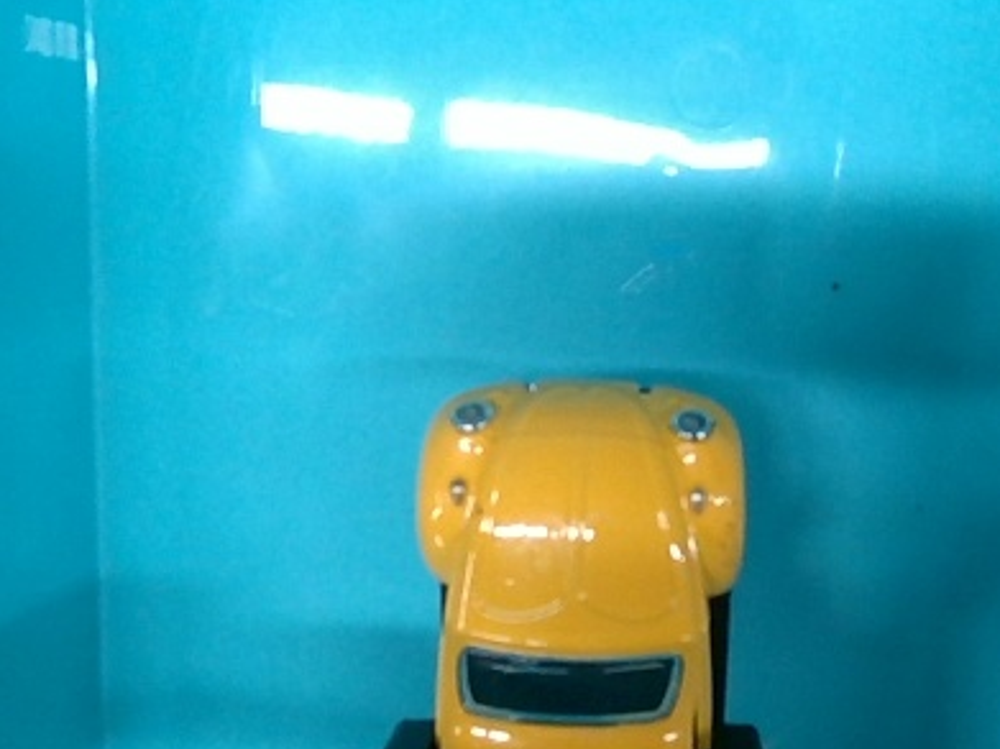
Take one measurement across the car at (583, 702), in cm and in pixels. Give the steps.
True size ≈ 3.8 cm
Opposite edges: (438, 702), (714, 702)
Size in the image = 714 - 438 = 276 px
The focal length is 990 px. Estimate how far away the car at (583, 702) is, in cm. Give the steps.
Distance = focal length * true size / size in the image = 990 * 3.8 / 276 = 13.6 cm
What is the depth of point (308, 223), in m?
0.194
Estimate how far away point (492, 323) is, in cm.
19.7
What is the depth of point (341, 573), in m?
0.210
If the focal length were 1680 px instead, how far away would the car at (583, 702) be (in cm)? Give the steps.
Distance = focal length * true size / size in the image = 1680 * 3.8 / 276 = 23.1 cm
